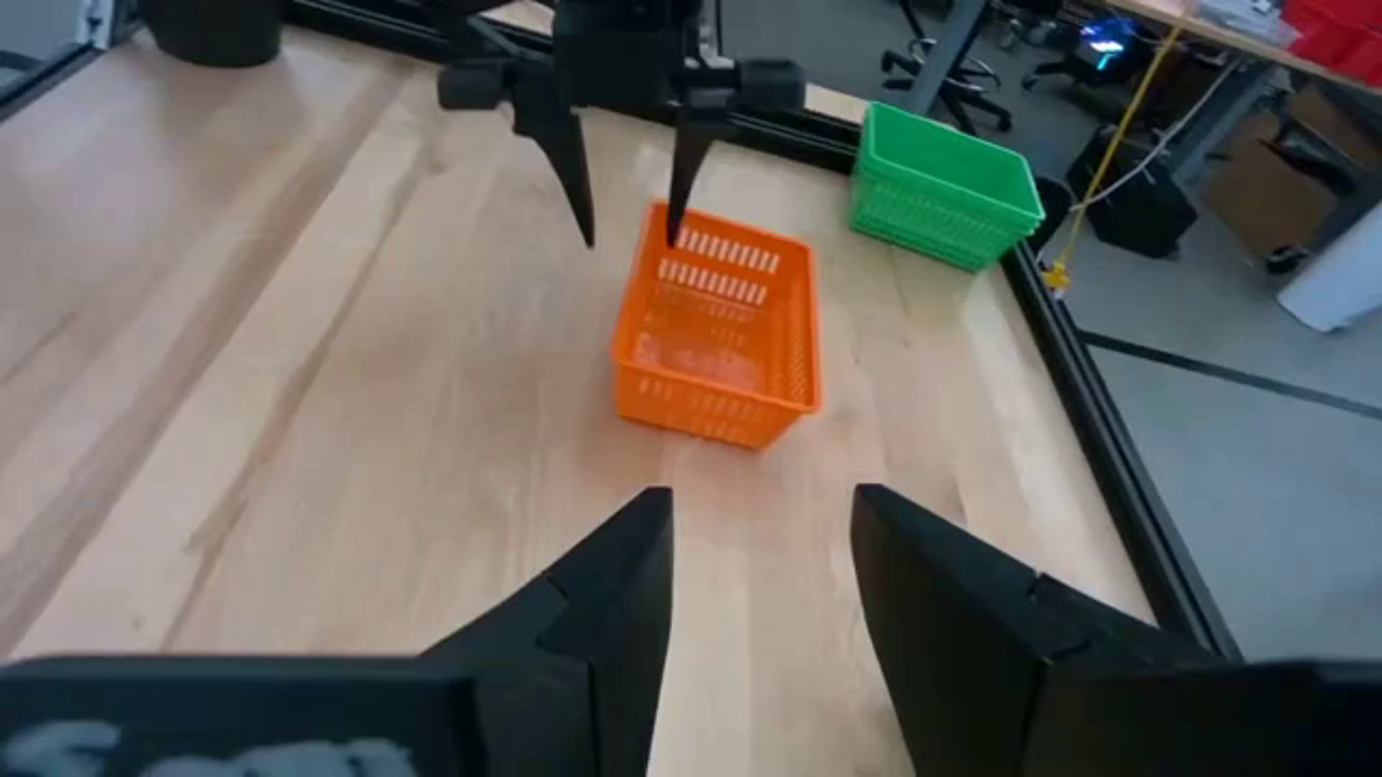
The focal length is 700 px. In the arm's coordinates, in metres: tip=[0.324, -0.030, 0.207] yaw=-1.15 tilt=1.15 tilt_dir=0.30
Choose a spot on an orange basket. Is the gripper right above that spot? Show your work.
Orange basket: at (717, 363)
Spot straight below the gripper: below the image
Offset right in the image ≈ 0.059 m
Offset up in the image ≈ 0.262 m
Image right, in the arm's axes = (cos(yaw), sin(yaw)) = (cos(-1.15), sin(-1.15)) = (0.408, -0.913)
Image up, in the arm's axes = (-sin(yaw), cos(yaw)) = (0.913, 0.408)
Move = offset right × image right + offset up × image up = 0.059 × (0.408, -0.913) + 0.262 × (0.913, 0.408) = (0.263, 0.053) m
Goal = tip + move = (0.324, -0.030) + (0.263, 0.053) = (0.587, 0.023) m
Distance to move = √(0.263² + 0.053²) = 0.268 m
Lined up (within 0.02 m)? 0.268 ≥ 0.02, so no
